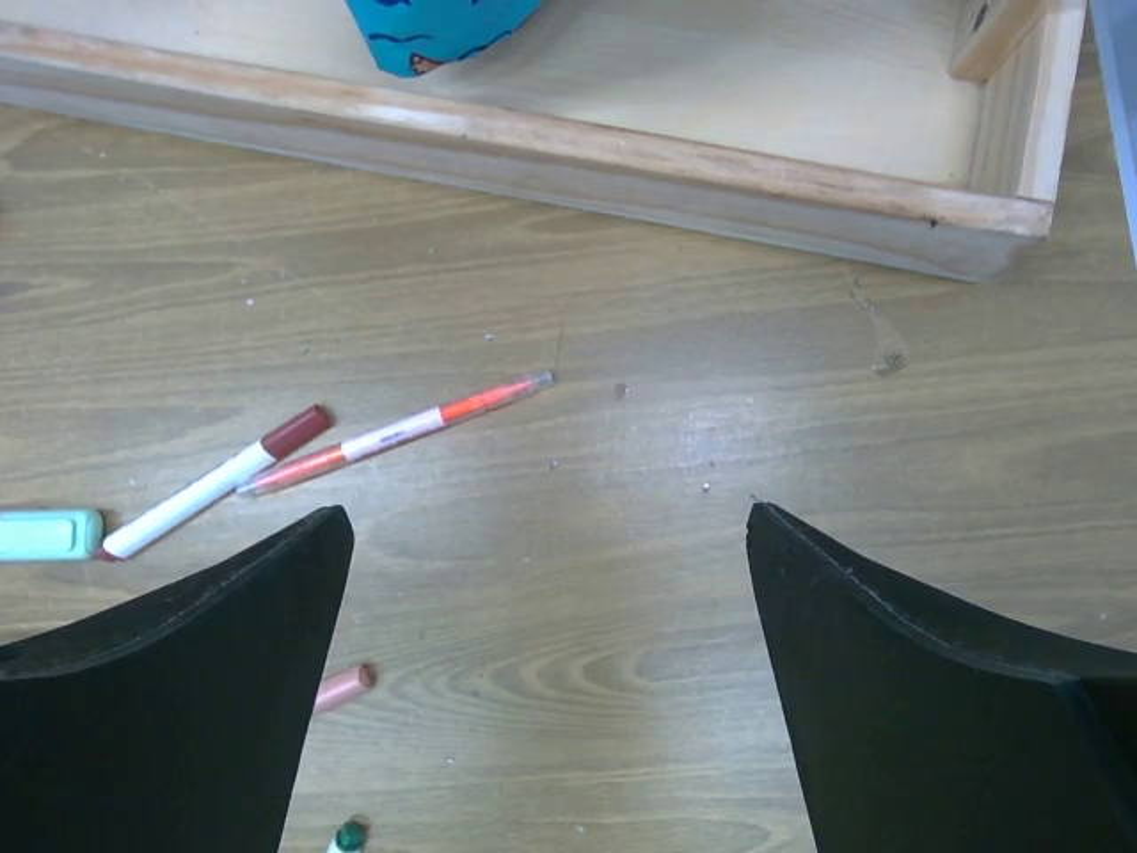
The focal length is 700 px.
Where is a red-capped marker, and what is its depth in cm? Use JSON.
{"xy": [290, 436], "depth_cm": 32.4}
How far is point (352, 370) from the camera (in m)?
0.34
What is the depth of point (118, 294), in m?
0.34
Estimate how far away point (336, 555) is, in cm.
14.2
